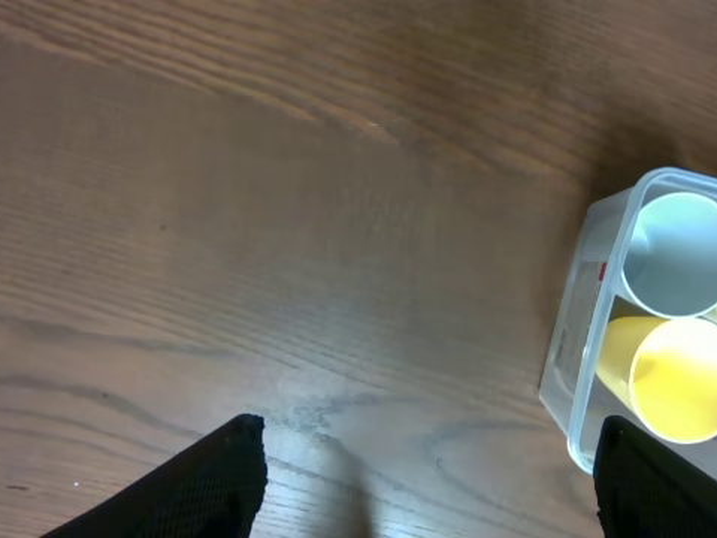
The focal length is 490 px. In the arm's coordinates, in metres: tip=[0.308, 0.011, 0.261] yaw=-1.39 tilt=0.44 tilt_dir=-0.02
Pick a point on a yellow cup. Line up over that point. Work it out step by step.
Yellow cup: at (669, 368)
Spot straight below the gripper: (387, 306)
Offset right in the image ~ 0.187 m
Offset up in the image ~ -0.035 m
Image right, in the arm's axes = (cos(yaw), sin(yaw)) = (cos(-1.39), sin(-1.39)) = (0.180, -0.984)
Image up, in the arm's axes = (-sin(yaw), cos(yaw)) = (0.984, 0.180)
Move = offset right * image right + offset up * image up = 0.187 * (0.180, -0.984) + (-0.035) * (0.984, 0.180) = (-0.001, -0.190) m
Goal = tip + move = (0.308, 0.011) + (-0.001, -0.190) = (0.307, -0.179) m
Distance to move = sqrt((-0.001)**2 + (-0.190)**2) = 0.190 m
Lined up before the move (within 0.02 m)? 0.190 >= 0.02, so no
